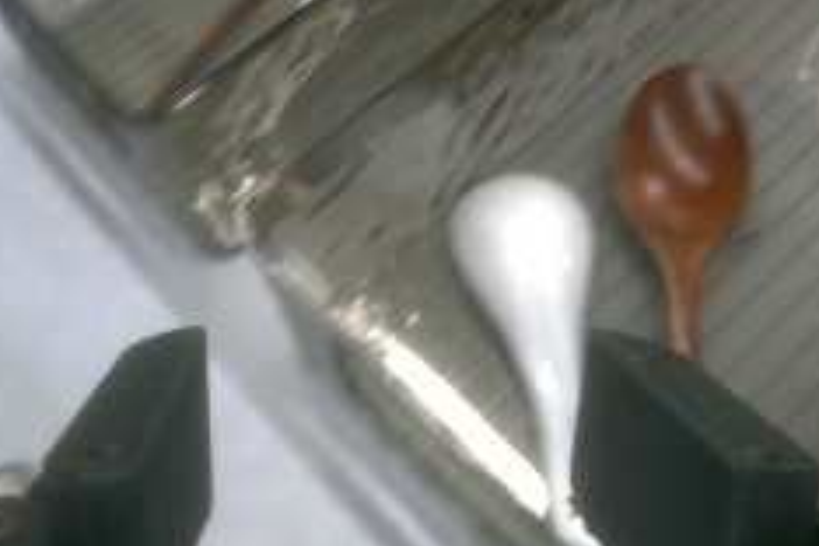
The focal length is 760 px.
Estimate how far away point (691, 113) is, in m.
0.235
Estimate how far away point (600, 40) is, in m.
0.275
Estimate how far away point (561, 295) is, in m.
0.228
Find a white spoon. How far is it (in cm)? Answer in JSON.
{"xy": [519, 222], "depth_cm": 23.7}
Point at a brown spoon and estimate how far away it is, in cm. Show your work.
Pixel: (684, 162)
Edge pixels: (624, 211), (740, 211)
Size in pixels = 740 - 624 = 116 px
Physical size ~ 3.4 cm
Distance from the camera = focal length * physical size / size in pixels = 760 * 3.4 / 116 = 22.3 cm
